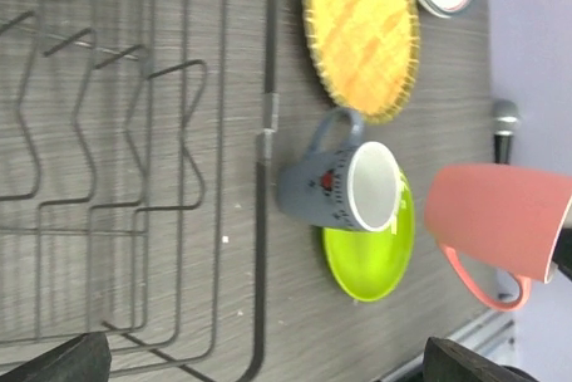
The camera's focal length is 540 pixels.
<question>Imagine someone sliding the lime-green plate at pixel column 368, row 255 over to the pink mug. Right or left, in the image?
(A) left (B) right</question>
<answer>B</answer>
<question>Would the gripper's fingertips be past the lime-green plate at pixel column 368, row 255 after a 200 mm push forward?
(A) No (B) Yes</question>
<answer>A</answer>
